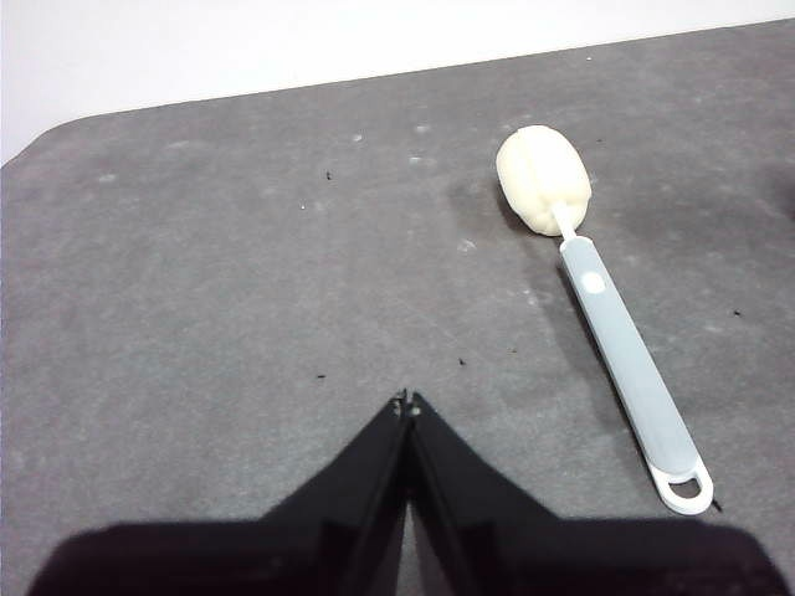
0.8 cm: is the brush handle seen at (x=675, y=462) wider than that? Reply YES or NO.
YES.
Estimate depth: the brush handle seen at (x=675, y=462). Round it.
22 cm, roughly.
